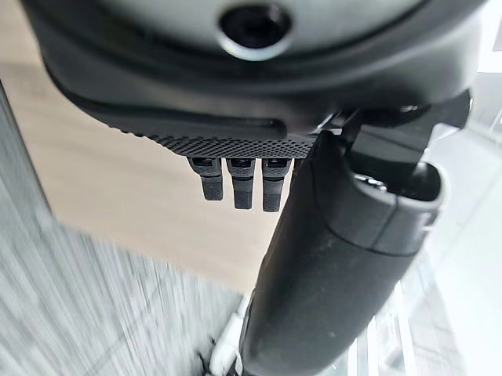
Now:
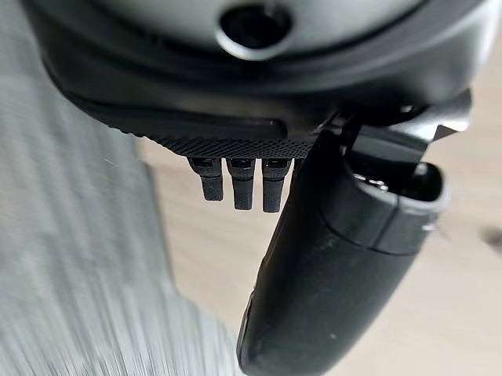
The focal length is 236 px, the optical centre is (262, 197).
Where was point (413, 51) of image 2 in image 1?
on the gripper
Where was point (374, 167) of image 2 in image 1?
on the gripper
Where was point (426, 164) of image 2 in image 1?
on the gripper
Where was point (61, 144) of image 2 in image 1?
out of view
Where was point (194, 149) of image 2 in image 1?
on the gripper
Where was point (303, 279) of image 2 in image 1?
on the gripper
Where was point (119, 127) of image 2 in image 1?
on the gripper
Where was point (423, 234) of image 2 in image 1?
on the gripper
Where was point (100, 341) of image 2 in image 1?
out of view
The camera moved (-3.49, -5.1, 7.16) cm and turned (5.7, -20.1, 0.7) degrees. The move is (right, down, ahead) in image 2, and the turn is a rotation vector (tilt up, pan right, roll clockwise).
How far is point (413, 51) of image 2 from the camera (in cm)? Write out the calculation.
Match in image 1: it moves with the camera, so can't triangulate
Depth ≈ 4.3 cm
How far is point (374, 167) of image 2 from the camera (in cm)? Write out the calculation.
Match in image 1: it moves with the camera, so can't triangulate
Depth ≈ 6.2 cm
